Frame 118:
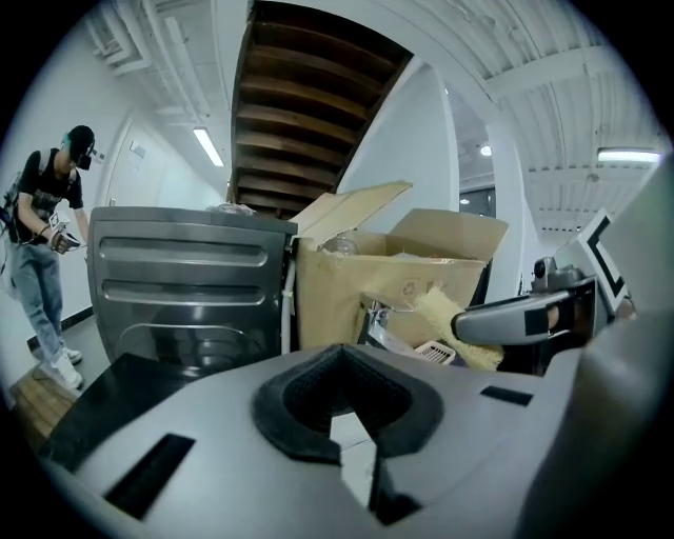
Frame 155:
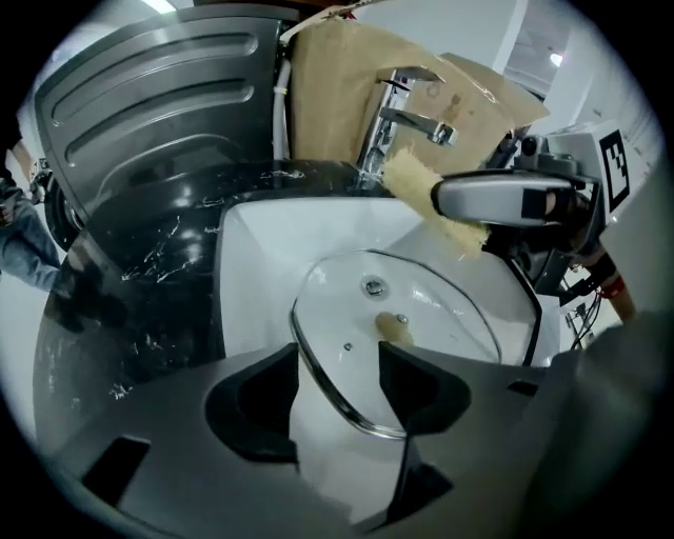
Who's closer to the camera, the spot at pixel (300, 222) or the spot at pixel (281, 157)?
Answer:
spot at pixel (300, 222)
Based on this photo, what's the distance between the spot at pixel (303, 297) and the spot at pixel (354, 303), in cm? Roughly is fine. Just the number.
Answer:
9
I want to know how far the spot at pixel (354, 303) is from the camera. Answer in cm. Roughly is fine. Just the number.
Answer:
27
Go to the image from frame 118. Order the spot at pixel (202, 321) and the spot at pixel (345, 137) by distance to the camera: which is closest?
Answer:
spot at pixel (202, 321)
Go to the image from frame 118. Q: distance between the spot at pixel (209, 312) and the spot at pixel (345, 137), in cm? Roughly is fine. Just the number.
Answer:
173
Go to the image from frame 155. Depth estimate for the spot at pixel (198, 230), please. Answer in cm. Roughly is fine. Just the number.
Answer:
11
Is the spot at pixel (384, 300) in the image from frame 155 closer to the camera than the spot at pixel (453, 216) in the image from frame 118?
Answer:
yes
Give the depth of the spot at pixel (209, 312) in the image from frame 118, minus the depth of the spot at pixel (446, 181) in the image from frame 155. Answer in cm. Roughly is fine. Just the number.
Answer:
21
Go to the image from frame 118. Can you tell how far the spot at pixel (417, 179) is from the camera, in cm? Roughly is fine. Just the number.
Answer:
86
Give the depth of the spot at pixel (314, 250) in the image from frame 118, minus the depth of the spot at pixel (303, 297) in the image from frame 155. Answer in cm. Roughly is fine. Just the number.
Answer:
6
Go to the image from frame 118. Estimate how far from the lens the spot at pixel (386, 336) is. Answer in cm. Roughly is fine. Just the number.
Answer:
23
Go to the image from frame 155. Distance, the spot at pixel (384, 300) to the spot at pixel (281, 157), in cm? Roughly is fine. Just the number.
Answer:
40
